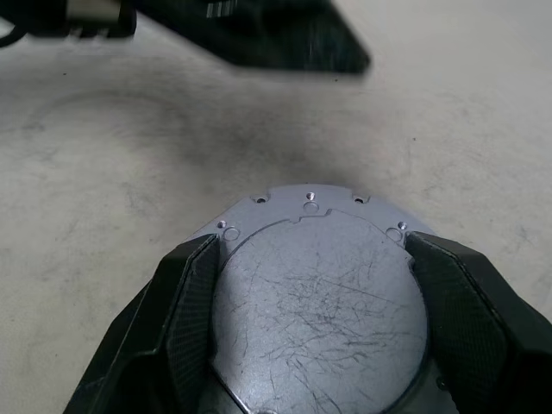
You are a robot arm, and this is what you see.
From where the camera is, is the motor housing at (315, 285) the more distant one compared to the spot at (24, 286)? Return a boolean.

false

